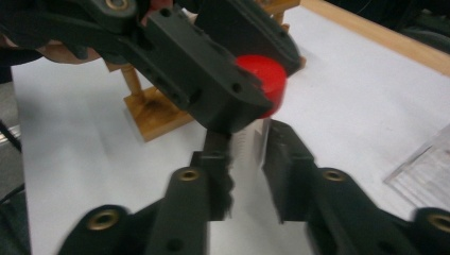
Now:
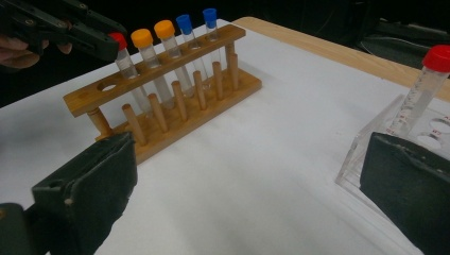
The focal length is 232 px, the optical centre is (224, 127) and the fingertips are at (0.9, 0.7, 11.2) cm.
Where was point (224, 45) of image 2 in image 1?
[273, 13]
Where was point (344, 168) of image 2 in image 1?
[400, 171]
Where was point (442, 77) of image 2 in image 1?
out of view
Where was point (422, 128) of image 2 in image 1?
out of view
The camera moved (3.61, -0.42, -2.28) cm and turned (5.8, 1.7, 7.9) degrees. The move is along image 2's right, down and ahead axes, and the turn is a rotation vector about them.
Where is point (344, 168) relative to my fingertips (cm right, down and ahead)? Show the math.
Match in image 1: (400, 171)
Lens distortion: small
Without the rotation = (400, 171) rotated by (-5.8, -1.7, -7.9) degrees = (399, 170)
Disparity in x = 399 − 344 = 55 px
Pixels from centre = 399 − 224 = 175 px
Depth = (focal length × move right − pixels from centre × move ahead) / disparity = (232 × 3.61 − 175 × (-2.28)) / 55 = (837.52 − (-399)) / 55 = 1236.52 / 55 = 22.5 cm
Right of the camera = (x − centre x) × depth / focal length = (344 − 224) × 22.5 / 232 = 11.6 cm
Down from the camera = (y − centre y) × depth / focal length = (168 − 127) × 22.5 / 232 = 4.0 cm
Offset = (right, down, depth) − fingertips = (11.6, 4.0, 22.5) − (0.9, 0.7, 11.2) = (10.7, 3.3, 11.3) cm
Between the fingers? no
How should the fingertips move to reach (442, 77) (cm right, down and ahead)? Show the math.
Match in image 1: out of view, so can't triangulate
Depth ≈ 16.9 cm
Right of the camera = (x − centre x) × depth / focal length = (442 − 224) × 16.9 / 232 = 15.9 cm
Down from the camera = (y − centre y) × depth / focal length = (77 − 127) × 16.9 / 232 = -3.6 cm
Offset = (right, down, depth) − fingertips = (15.9, -3.6, 16.9) − (0.9, 0.7, 11.2) = (15.0, -4.3, 5.7) cm
Between the fingers? no
